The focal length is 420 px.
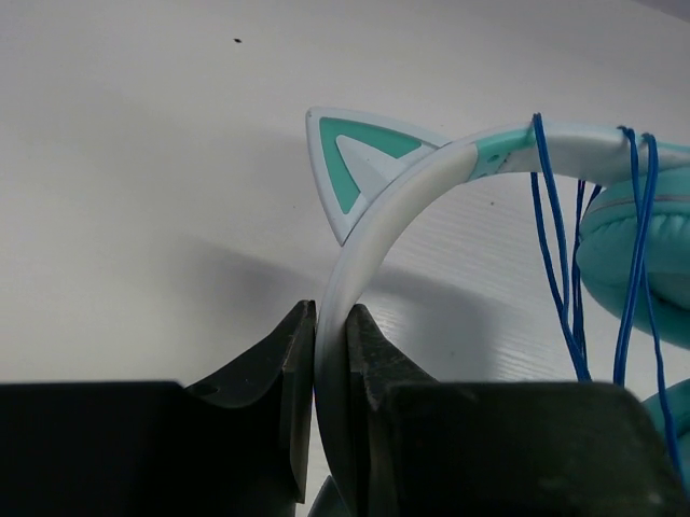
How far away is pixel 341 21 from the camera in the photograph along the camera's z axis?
318 millimetres

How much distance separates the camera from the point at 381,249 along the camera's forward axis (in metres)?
0.133

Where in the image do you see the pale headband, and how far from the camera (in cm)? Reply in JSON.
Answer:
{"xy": [372, 221], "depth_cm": 13.0}

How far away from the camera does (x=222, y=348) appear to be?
0.218 metres

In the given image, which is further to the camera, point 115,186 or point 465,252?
point 465,252

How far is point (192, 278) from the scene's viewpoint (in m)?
0.227

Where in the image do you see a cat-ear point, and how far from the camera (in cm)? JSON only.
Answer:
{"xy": [356, 163], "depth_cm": 14.4}

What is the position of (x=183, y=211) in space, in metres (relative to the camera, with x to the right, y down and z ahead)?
(-0.094, -0.030, 0.240)

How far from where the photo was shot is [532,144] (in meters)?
0.143

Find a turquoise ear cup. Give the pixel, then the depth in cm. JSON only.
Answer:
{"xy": [648, 254], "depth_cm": 14.0}

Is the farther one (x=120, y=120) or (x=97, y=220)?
(x=120, y=120)

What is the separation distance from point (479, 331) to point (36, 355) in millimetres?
232

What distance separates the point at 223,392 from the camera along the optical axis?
0.072 metres

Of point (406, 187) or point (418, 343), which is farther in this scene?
point (418, 343)

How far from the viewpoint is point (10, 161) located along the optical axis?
231 millimetres

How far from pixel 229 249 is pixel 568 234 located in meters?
0.224

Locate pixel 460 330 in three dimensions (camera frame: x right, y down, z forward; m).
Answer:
(0.066, 0.038, 0.247)

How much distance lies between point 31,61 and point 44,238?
0.395 ft

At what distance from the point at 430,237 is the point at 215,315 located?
136mm

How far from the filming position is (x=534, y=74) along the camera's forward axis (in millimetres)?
338
